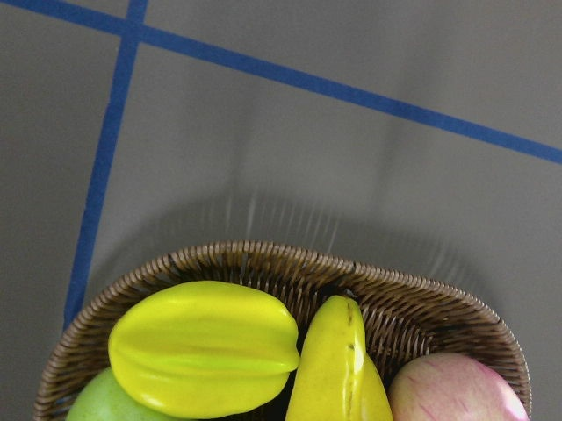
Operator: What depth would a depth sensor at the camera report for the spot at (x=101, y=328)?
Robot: about 22.7 centimeters
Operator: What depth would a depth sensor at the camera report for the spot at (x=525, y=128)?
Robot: about 28.2 centimeters
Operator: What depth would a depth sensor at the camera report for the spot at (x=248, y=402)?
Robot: about 21.0 centimeters
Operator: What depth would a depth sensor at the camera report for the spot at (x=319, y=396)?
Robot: about 20.8 centimeters
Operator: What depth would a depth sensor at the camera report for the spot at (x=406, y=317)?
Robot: about 28.0 centimeters
